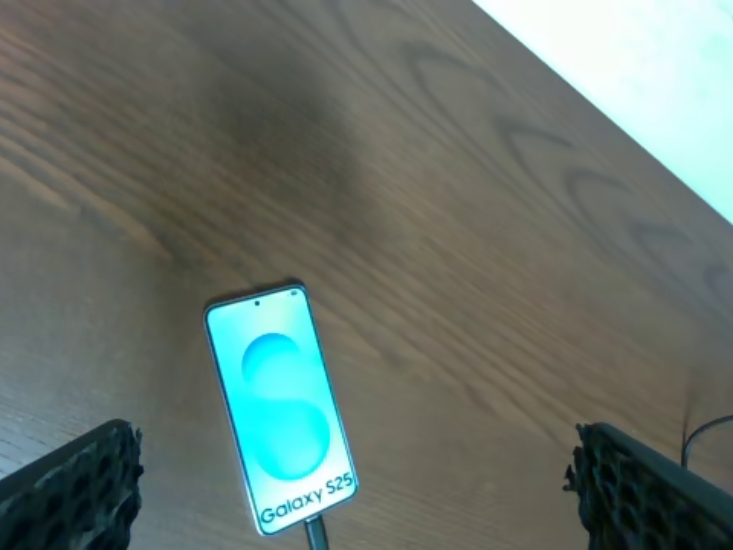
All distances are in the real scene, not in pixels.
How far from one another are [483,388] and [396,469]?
0.10 m

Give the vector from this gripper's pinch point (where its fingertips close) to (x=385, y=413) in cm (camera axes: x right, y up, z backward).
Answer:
(1.7, -6.6, -26.3)

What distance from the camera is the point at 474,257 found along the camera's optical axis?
1.381 feet

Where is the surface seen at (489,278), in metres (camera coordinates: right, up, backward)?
(0.104, -0.003, -0.425)

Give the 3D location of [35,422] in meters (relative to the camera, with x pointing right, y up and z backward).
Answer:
(-0.177, -0.079, -0.258)

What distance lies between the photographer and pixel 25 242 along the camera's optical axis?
269 millimetres

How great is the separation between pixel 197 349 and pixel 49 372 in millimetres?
79

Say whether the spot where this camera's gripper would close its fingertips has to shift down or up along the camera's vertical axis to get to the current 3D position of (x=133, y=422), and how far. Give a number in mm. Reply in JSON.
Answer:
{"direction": "down", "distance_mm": 51}

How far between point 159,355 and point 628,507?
10.46 inches

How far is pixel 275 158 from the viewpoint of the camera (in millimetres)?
349

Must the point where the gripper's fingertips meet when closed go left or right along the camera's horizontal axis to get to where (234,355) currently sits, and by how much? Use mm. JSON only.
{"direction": "left", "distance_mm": 79}

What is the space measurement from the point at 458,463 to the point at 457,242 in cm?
17.5

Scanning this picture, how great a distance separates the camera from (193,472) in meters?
0.29

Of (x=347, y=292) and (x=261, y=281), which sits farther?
(x=347, y=292)

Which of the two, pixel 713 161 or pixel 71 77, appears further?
pixel 713 161

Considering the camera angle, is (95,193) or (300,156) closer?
(95,193)

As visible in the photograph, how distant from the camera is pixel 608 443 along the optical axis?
9.7 cm

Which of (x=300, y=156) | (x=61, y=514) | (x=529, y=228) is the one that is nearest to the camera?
(x=61, y=514)

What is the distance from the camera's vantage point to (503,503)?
39.5 centimetres

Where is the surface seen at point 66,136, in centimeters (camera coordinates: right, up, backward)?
(-17.7, 8.2, -28.7)

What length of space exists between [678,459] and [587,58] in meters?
0.41

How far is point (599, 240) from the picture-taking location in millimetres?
504

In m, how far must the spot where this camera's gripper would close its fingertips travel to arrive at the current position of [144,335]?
0.23

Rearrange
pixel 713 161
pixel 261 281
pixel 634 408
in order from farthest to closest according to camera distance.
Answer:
pixel 713 161 → pixel 634 408 → pixel 261 281

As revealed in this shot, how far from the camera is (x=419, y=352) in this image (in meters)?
0.38

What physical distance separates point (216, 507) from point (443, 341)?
20.0 centimetres

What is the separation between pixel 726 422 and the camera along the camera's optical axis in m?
0.56
